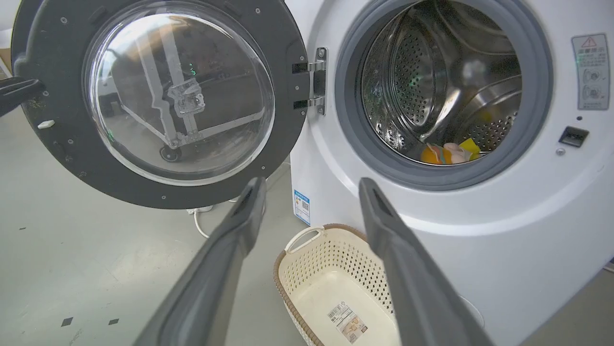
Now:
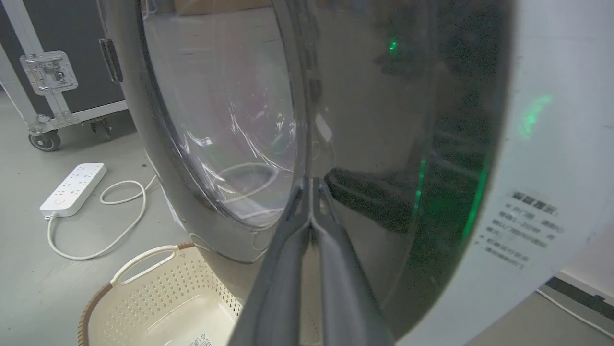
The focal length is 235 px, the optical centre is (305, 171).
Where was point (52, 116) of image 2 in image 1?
[185, 133]
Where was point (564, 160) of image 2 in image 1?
out of view
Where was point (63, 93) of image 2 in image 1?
[194, 115]
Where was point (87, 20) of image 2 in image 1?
hidden
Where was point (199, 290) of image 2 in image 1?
[329, 268]
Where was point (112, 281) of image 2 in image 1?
[286, 250]
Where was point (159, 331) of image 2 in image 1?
[305, 297]
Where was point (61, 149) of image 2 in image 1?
[181, 161]
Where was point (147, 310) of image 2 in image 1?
[298, 279]
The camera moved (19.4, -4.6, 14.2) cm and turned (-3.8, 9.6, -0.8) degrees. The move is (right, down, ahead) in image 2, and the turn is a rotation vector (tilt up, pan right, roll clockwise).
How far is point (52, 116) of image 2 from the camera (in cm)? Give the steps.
In image 1: (185, 133)
Lens distortion: too large to triangulate
Depth ≈ 77.8 cm
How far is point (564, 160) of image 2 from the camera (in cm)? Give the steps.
In image 1: out of view, so can't triangulate
Depth ≈ 10.6 cm
